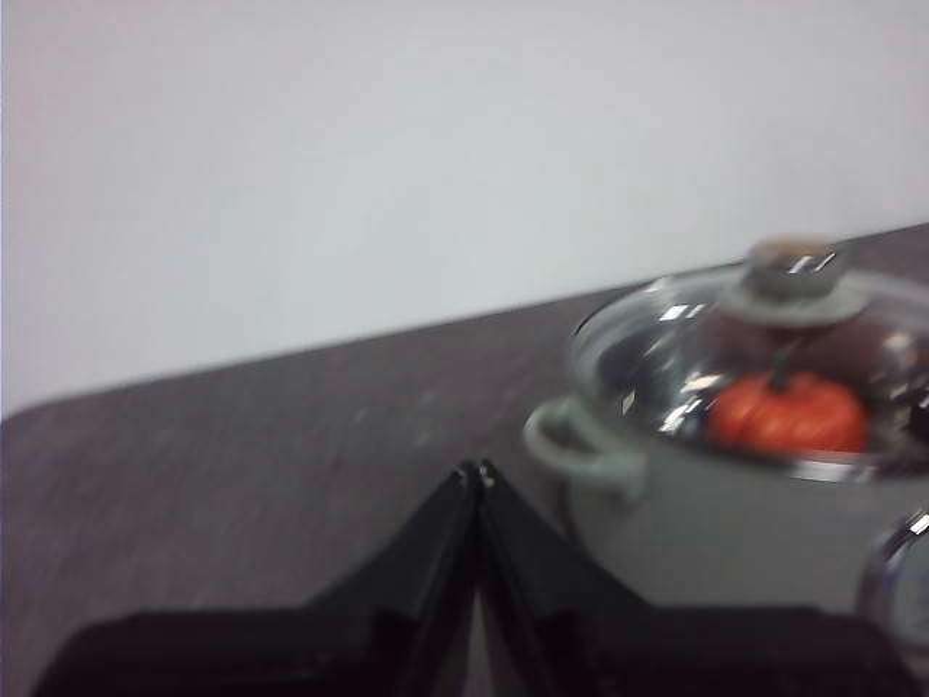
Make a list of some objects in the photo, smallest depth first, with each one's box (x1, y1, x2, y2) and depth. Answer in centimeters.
1. gray cooking pot: [524, 241, 929, 656]; 29.9 cm
2. red tomato: [708, 372, 868, 453]; 36.3 cm
3. glass pot lid: [568, 241, 929, 481]; 40.6 cm

